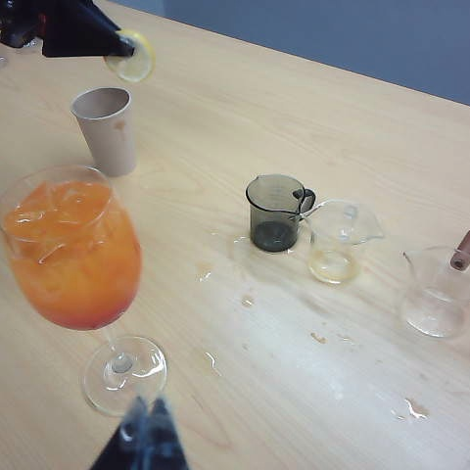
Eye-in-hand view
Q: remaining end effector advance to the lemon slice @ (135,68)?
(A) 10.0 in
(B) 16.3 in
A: B
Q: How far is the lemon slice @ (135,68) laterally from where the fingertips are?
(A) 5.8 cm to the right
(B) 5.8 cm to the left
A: B
